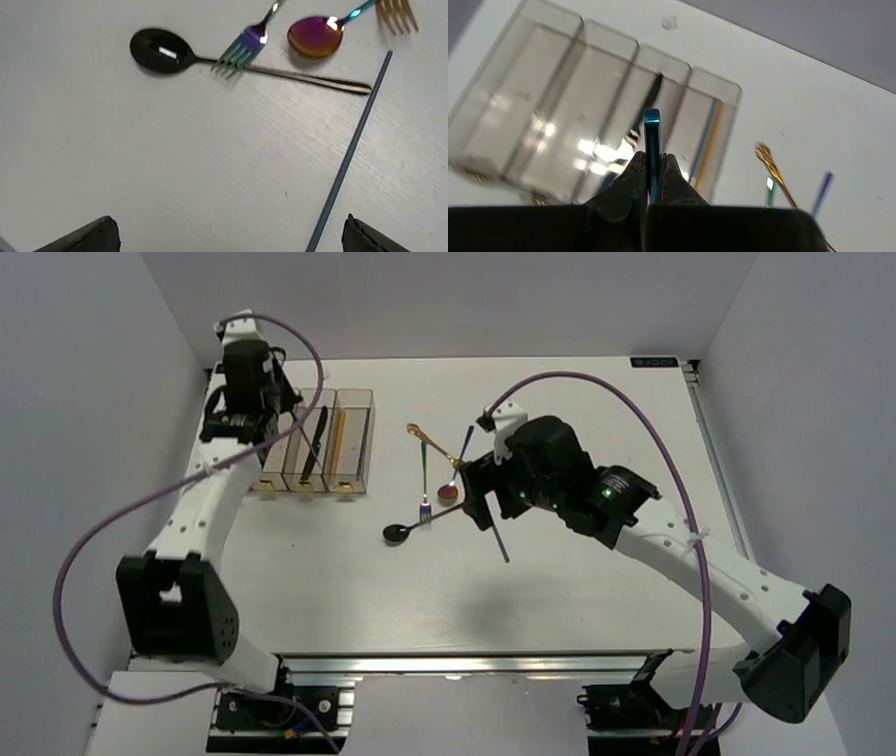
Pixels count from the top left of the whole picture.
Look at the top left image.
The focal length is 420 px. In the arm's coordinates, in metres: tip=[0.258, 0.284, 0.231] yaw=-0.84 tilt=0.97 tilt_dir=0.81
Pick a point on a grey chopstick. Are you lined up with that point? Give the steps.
Grey chopstick: pixel (349, 154)
Going straight down, the gripper lands at: (268, 219)
Gap right in the picture ≈ 0.069 m
Gap up in the picture ≈ 0.056 m
Picture right, in the arm's axes = (cos(yaw), sin(yaw)) = (cos(-0.84), sin(-0.84)) = (0.667, -0.745)
Picture up, in the arm's axes = (-sin(yaw), cos(yaw)) = (0.745, 0.667)
Move = gap right × picture right + gap up × picture up = 0.069 × (0.667, -0.745) + 0.056 × (0.745, 0.667) = (0.088, -0.014) m
Goal = tip + move = (0.258, 0.284) + (0.088, -0.014) = (0.346, 0.270) m
Distance to move = √(0.088² + (-0.014)²) = 0.089 m
Lined up (within 0.02 m)? 0.089 ≥ 0.02, so no
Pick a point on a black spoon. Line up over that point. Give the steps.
Black spoon: pixel (162, 49)
Going straight down, the gripper lands at: (268, 219)
Gap right in the picture ≈ -0.089 m
Gap up in the picture ≈ 0.146 m
Picture right, in the arm's axes = (cos(yaw), sin(yaw)) = (cos(-0.84), sin(-0.84)) = (0.667, -0.745)
Picture up, in the arm's axes = (-sin(yaw), cos(yaw)) = (0.745, 0.667)
Move = gap right × picture right + gap up × picture up = -0.089 × (0.667, -0.745) + 0.146 × (0.745, 0.667) = (0.049, 0.164) m
Goal = tip + move = (0.258, 0.284) + (0.049, 0.164) = (0.307, 0.448) m
Distance to move = √(0.049² + 0.164²) = 0.171 m
Lined up to begin with (within 0.02 m)? 0.171 ≥ 0.02, so no
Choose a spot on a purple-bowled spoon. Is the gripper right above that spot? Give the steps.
Purple-bowled spoon: pixel (315, 36)
Going straight down, the gripper lands at: (268, 219)
Gap right in the picture ≈ 0.041 m
Gap up in the picture ≈ 0.150 m
Picture right, in the arm's axes = (cos(yaw), sin(yaw)) = (cos(-0.84), sin(-0.84)) = (0.667, -0.745)
Picture up, in the arm's axes = (-sin(yaw), cos(yaw)) = (0.745, 0.667)
Move = gap right × picture right + gap up × picture up = 0.041 × (0.667, -0.745) + 0.150 × (0.745, 0.667) = (0.139, 0.070) m
Goal = tip + move = (0.258, 0.284) + (0.139, 0.070) = (0.397, 0.354) m
Distance to move = √(0.139² + 0.070²) = 0.156 m
Lined up (within 0.02 m)? 0.156 ≥ 0.02, so no
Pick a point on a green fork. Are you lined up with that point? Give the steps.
Green fork: pixel (274, 10)
Going straight down, the gripper lands at: (268, 219)
Gap right in the picture ≈ 0.006 m
Gap up in the picture ≈ 0.183 m
Picture right, in the arm's axes = (cos(yaw), sin(yaw)) = (cos(-0.84), sin(-0.84)) = (0.667, -0.745)
Picture up, in the arm's axes = (-sin(yaw), cos(yaw)) = (0.745, 0.667)
Move = gap right × picture right + gap up × picture up = 0.006 × (0.667, -0.745) + 0.183 × (0.745, 0.667) = (0.140, 0.118) m
Goal = tip + move = (0.258, 0.284) + (0.140, 0.118) = (0.398, 0.402) m
Distance to move = √(0.140² + 0.118²) = 0.183 m
Lined up (within 0.02 m)? 0.183 ≥ 0.02, so no
